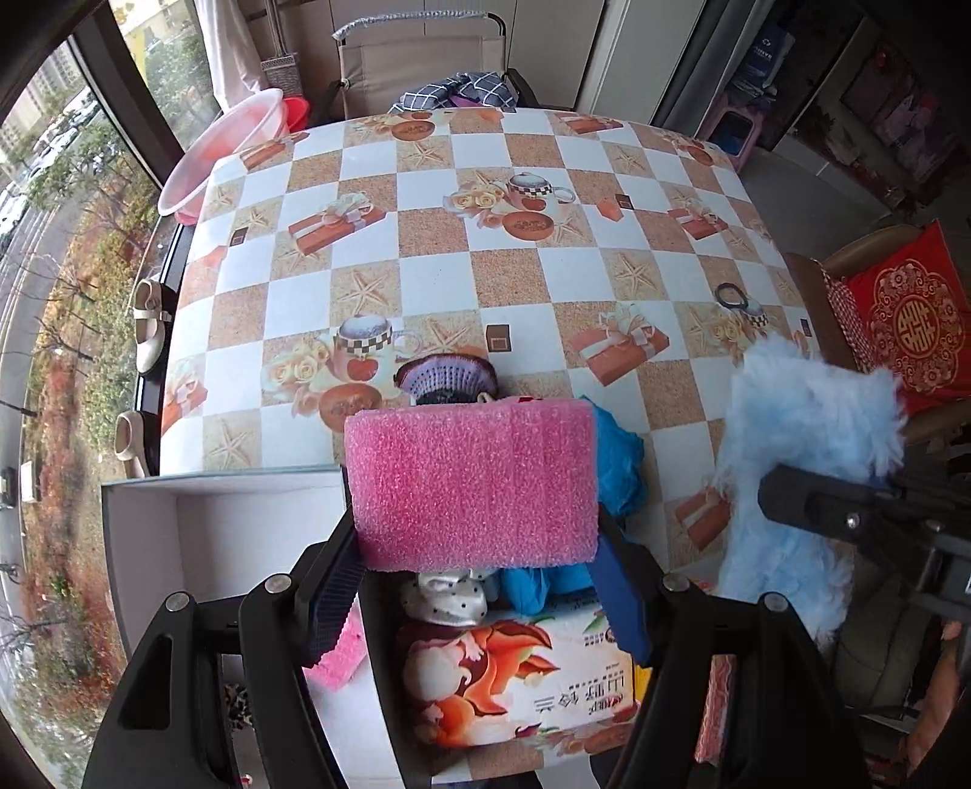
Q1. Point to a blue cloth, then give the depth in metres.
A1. 616,468, 0.231 meters

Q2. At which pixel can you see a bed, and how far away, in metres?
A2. no bed in this image

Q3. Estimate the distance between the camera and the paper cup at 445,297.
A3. no paper cup visible

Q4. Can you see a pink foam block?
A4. yes

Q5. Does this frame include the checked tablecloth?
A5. yes

